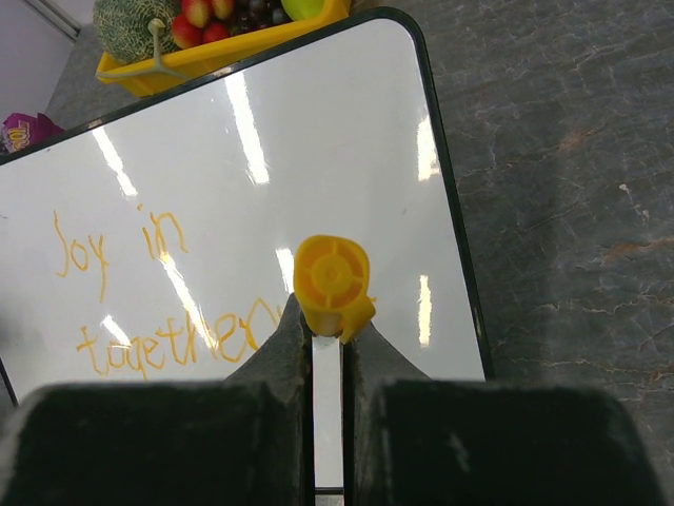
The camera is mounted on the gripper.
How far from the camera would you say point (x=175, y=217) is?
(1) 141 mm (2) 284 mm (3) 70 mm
2

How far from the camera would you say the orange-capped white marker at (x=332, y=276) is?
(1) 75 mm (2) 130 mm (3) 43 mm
1

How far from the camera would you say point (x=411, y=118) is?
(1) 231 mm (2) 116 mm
1

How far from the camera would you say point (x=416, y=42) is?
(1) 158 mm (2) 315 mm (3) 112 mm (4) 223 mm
4

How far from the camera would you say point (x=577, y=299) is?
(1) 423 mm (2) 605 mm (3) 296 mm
3

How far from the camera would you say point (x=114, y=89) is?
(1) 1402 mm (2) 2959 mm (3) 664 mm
3

